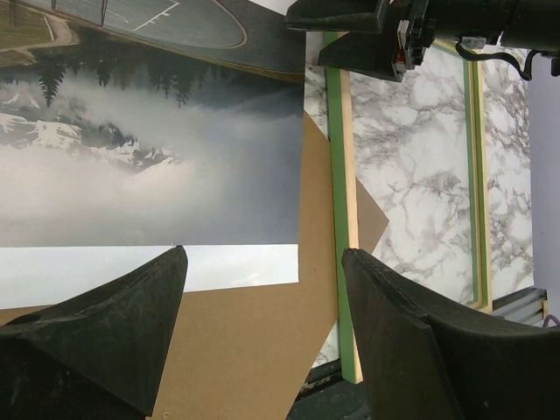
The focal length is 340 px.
Question: Project the fingertip-to-plain brown backing board at (248, 343) vector onto the approach axis: how long is it? (Unit: millimeters)
Answer: Roughly 27 millimeters ahead of the tips.

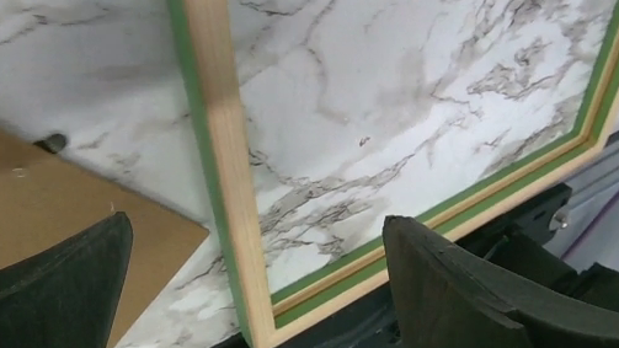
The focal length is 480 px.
Question: Project the fingertip-to-green strip at (211, 165) vector onto the approach axis: how long is it? (Unit: millimeters)
Answer: Roughly 51 millimeters ahead of the tips.

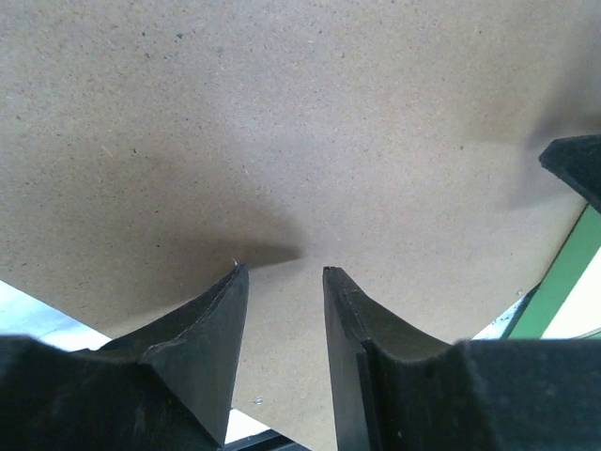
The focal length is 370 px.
Question: Project the fingertip-to-plain brown backing board at (288, 138) vector onto the approach axis: how long is it? (Unit: millimeters)
Answer: Roughly 29 millimeters ahead of the tips.

